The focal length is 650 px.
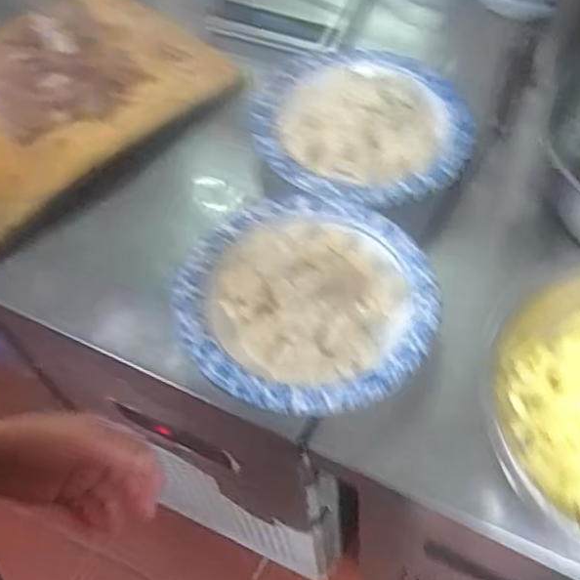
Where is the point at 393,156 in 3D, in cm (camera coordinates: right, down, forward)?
(10.8, -13.1, 67.8)

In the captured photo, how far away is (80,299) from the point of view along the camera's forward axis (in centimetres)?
62.9

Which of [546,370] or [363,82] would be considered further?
[363,82]

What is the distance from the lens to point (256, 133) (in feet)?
2.252

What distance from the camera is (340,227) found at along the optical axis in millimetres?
611

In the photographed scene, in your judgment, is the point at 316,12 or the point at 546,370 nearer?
the point at 546,370

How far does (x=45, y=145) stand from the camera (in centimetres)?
69.6

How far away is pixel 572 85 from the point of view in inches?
27.84

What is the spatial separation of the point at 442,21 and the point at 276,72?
0.258 m

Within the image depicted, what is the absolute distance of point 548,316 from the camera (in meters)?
0.548

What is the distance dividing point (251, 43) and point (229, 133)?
0.178 m

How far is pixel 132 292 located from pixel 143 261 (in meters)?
0.031

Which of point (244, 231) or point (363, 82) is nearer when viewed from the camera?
point (244, 231)

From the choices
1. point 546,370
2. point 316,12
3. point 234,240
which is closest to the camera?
point 546,370

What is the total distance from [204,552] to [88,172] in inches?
30.74

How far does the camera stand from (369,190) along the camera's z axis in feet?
2.084

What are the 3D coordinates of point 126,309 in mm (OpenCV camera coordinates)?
(-139, 22, 618)

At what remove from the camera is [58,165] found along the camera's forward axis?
68.5 cm

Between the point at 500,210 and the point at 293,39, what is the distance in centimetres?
30.6

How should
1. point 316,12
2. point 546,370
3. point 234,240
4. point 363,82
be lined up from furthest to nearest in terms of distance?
point 316,12 > point 363,82 > point 234,240 > point 546,370

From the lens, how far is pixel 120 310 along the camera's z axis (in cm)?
61.8

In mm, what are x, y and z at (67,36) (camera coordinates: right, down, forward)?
(-214, -247, 771)

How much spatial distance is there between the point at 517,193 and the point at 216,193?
0.989 feet
